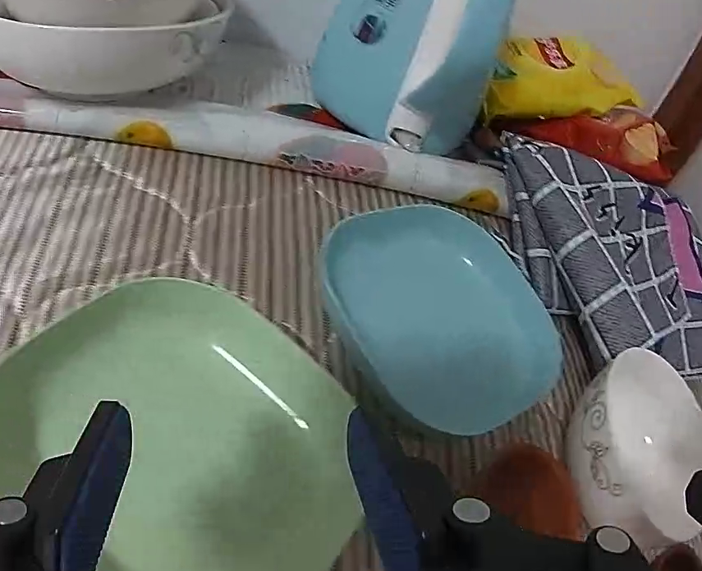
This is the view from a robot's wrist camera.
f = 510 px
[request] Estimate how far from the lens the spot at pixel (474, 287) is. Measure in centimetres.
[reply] The depth is 32.6 centimetres.
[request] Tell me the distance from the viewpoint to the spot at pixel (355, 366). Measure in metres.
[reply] Close to 0.265 metres.
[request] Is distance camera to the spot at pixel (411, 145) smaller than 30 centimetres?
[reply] no
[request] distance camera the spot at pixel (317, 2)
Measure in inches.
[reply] Close to 16.9 inches.
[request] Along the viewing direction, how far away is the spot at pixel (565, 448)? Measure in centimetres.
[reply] I'd say 27.0 centimetres.
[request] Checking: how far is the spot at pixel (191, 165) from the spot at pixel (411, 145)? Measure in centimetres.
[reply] About 15.7 centimetres.
